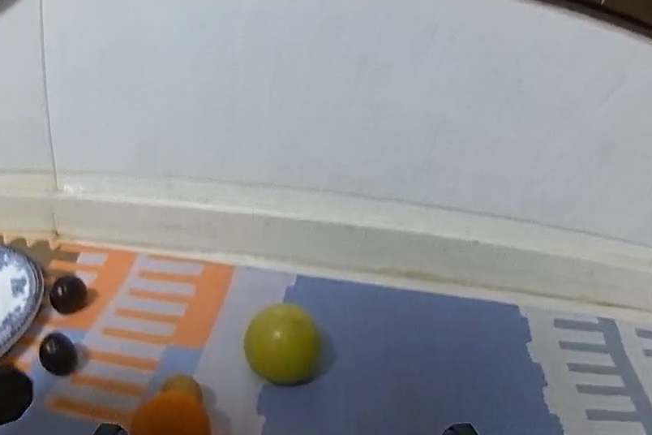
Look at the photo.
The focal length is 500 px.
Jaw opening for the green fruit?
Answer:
about 0.048 metres
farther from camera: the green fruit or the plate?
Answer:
the plate
